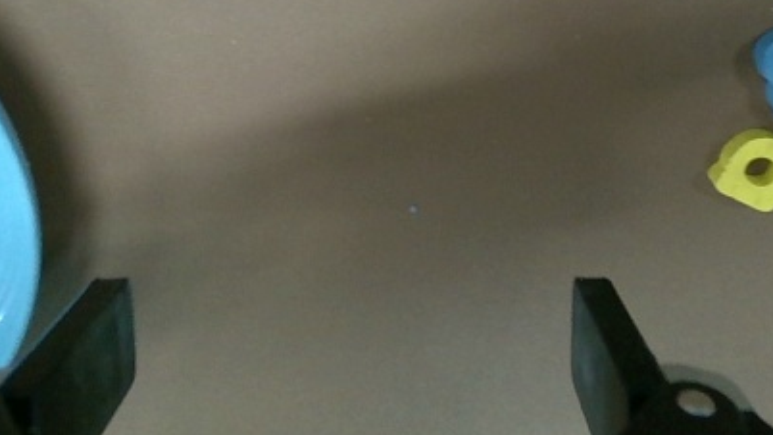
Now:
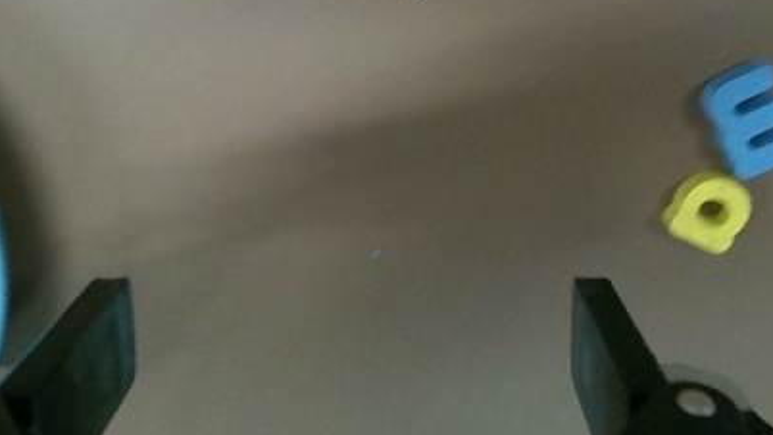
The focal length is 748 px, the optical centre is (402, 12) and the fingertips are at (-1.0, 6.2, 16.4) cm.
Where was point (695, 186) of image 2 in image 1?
[742, 144]
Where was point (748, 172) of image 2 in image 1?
out of view
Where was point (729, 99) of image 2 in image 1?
out of view
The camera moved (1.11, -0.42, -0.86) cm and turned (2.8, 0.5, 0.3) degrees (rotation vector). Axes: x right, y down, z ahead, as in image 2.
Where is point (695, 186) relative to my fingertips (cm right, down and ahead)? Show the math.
Match in image 1: (742, 144)
Lens distortion: small
With the camera's turn undone = (742, 144) rotated by (-2.8, -0.5, -0.3) degrees = (738, 180)
Disparity in x = 738 - 695 = 43 px
Pixels from centre = 738 - 402 = 336 px
Depth = (focal length · move right - pixels from centre · move ahead) / disparity = (748 · 1.11 - 336 · (-0.86)) / 43 = (830.28 - (-288.96)) / 43 = 1119.24 / 43 = 26.0 cm
Right of the camera = (x - centre x) · depth / focal length = (695 - 402) · 26.0 / 748 = 10.2 cm
Down from the camera = (y - centre y) · depth / focal length = (186 - 12) · 26.0 / 748 = 6.0 cm
Offset = (right, down, depth) - fingertips = (10.2, 6.0, 26.0) - (-1.0, 6.2, 16.4) = (11.2, -0.2, 9.6) cm
Would the fingertips close on that exact spot? no
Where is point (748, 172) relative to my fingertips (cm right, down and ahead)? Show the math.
Match in image 1: out of view, so can't triangulate
Depth ≈ 24.8 cm
Right of the camera = (x - centre x) · depth / focal length = (748 - 402) · 24.8 / 748 = 11.5 cm
Down from the camera = (y - centre y) · depth / focal length = (172 - 12) · 24.8 / 748 = 5.3 cm
Offset = (right, down, depth) - fingertips = (11.5, 5.3, 24.8) - (-1.0, 6.2, 16.4) = (12.5, -0.9, 8.4) cm
Would the fingertips close on that exact spot? no
